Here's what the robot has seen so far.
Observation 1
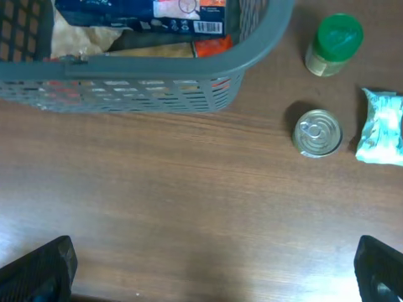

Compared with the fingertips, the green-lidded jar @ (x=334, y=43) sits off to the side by 0.171 metres right.
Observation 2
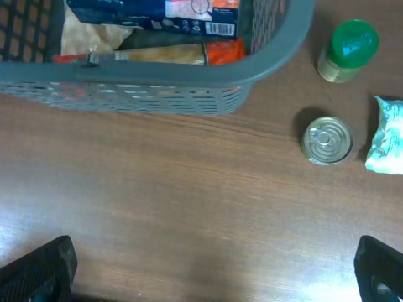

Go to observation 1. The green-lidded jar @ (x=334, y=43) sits 0.399 metres from the camera.
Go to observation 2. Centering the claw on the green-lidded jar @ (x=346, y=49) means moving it 0.185 metres right and 0.042 metres up.
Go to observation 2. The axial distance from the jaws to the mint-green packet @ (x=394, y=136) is 0.322 metres.
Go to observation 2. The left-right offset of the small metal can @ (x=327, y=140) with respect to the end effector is 0.174 metres right.
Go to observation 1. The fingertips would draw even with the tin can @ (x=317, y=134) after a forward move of 0.338 metres.
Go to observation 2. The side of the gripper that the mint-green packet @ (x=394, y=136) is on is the right.
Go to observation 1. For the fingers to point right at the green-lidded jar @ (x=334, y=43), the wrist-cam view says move up.
